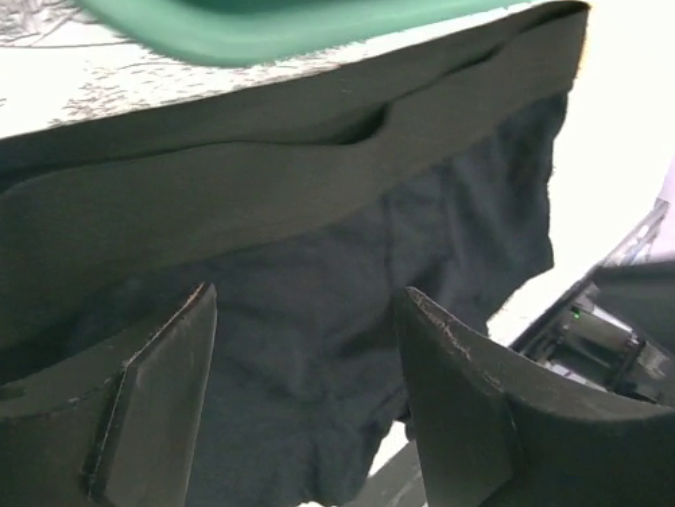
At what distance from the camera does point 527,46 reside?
260 millimetres

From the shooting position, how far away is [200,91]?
14.9cm

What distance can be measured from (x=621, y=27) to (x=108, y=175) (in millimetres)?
366

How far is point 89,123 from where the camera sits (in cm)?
13.0

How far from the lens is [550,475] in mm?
58

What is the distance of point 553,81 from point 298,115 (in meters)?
0.180

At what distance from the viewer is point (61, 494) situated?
60 millimetres

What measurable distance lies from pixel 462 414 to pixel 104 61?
11.4 cm

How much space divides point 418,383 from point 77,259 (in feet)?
0.309

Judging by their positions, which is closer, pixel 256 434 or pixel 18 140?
pixel 18 140

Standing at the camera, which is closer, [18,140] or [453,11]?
[453,11]

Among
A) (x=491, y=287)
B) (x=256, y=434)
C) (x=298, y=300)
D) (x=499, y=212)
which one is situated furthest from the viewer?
(x=491, y=287)

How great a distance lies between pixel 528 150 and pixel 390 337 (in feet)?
0.471

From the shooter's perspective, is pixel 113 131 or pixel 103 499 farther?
pixel 113 131

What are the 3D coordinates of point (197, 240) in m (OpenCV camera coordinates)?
(-0.045, -0.004, 0.166)

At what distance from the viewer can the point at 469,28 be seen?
0.230 meters

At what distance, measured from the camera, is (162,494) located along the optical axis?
3.91 inches

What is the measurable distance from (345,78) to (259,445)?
16.3cm

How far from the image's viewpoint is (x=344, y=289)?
0.235 meters

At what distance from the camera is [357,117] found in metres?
0.200

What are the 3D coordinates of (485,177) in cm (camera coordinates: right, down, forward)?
(8.2, -4.2, 29.6)

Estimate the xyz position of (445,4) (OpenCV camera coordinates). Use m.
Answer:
(0.016, -0.037, 0.077)

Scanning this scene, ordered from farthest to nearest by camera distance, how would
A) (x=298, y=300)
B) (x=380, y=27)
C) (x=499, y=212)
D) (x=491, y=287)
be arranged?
1. (x=491, y=287)
2. (x=499, y=212)
3. (x=298, y=300)
4. (x=380, y=27)
